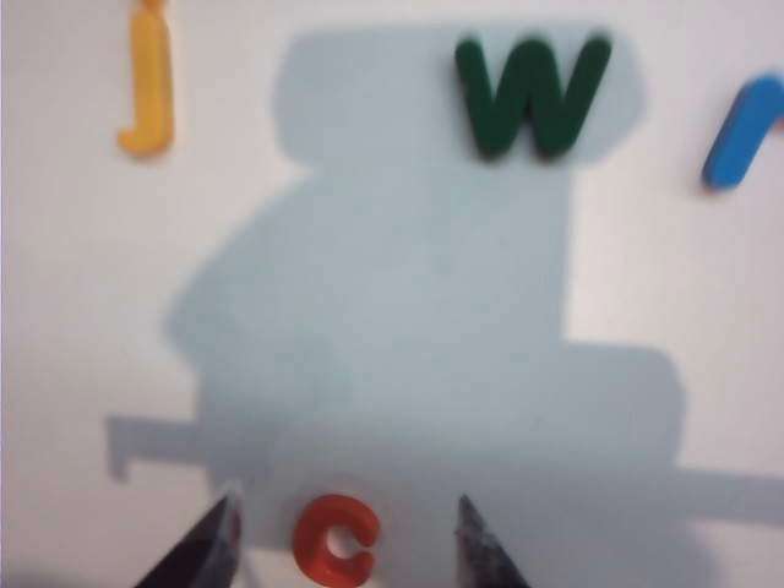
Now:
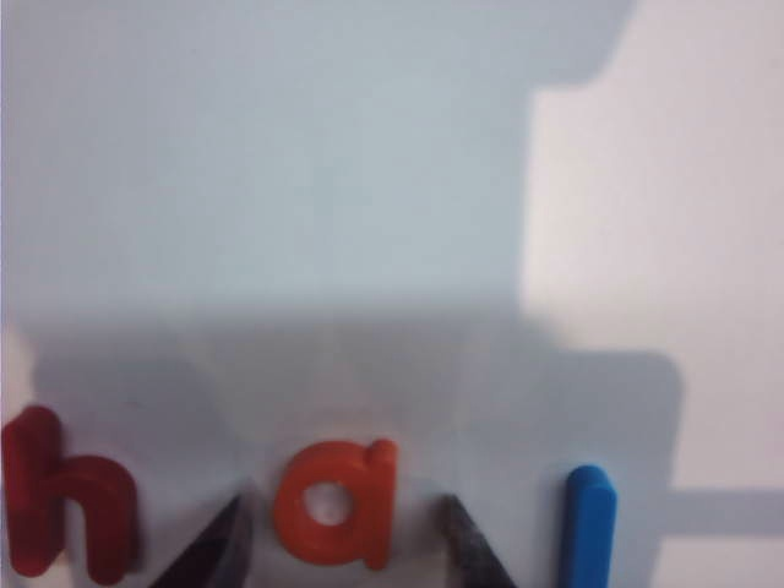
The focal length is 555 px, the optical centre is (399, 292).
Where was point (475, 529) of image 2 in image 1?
on the gripper
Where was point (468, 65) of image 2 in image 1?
out of view
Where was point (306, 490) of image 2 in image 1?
moved
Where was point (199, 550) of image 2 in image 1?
on the gripper
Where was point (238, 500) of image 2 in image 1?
on the gripper
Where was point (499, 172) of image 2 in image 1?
out of view
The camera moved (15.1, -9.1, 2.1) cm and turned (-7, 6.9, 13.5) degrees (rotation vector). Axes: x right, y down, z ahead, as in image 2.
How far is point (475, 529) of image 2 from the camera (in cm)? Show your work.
Match in image 1: it moves with the camera, so can't triangulate
Estimated depth ≈ 8.7 cm
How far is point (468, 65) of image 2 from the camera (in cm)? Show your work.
Match in image 1: out of view, so can't triangulate
Estimated depth ≈ 8.1 cm
